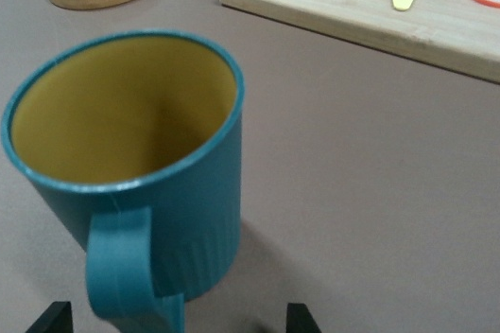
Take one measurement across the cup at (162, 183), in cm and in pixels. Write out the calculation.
Physical size ~ 11.5 cm
Opposite edges: (85, 42), (217, 281)
Size in the image = sqrt((217 - 85)**2 + (281 - 42)**2) = 273 px
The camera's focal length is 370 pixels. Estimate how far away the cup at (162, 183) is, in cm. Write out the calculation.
Depth = focal length * physical size / size in the image = 370 * 11.5 / 273 = 15.6 cm
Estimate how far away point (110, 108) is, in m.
0.16
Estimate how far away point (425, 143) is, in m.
0.22
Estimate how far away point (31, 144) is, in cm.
12.8
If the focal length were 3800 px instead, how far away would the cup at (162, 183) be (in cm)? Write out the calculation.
Depth = focal length * physical size / size in the image = 3800 * 11.5 / 273 = 160.1 cm
